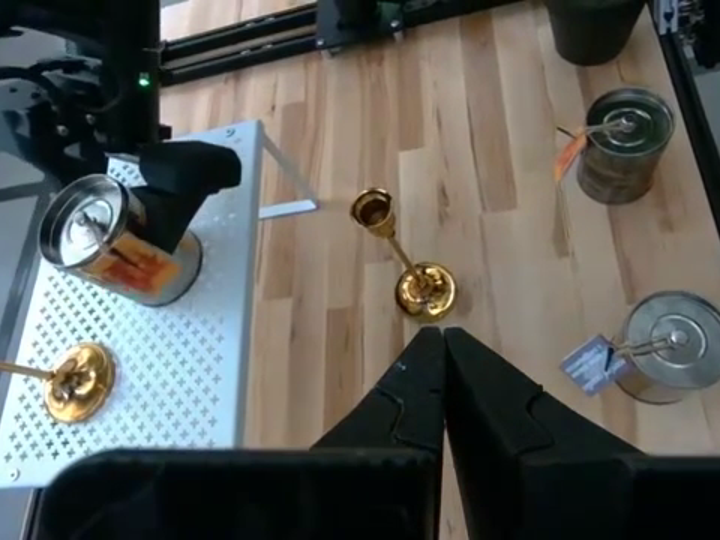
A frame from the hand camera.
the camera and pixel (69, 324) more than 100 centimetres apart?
No

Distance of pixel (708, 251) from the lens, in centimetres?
44.0 centimetres

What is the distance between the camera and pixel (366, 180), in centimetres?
60.1 centimetres

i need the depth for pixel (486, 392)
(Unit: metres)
0.074 metres

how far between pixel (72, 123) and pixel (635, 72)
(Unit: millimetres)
560 millimetres

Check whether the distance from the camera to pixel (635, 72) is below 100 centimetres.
Yes

